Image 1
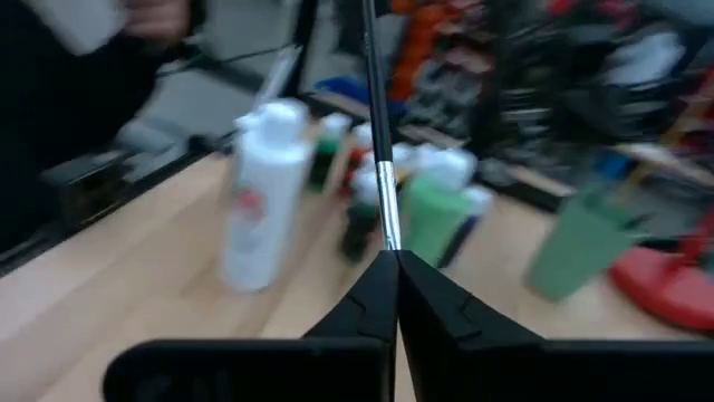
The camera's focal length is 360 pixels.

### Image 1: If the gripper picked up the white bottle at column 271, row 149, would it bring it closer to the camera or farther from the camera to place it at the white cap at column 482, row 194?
farther

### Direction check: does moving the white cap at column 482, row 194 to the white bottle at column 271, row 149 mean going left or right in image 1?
left

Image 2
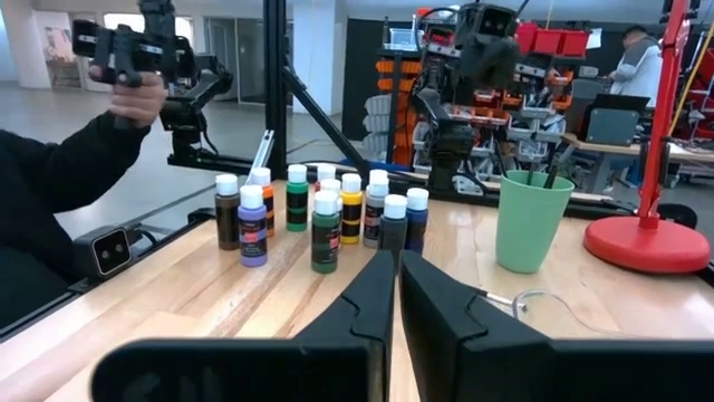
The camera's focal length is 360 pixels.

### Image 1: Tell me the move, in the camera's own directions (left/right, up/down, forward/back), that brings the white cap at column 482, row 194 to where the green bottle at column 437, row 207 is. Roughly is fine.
left: 8 cm, then down: 1 cm, then back: 12 cm

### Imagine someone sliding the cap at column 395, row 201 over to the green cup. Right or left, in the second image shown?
right

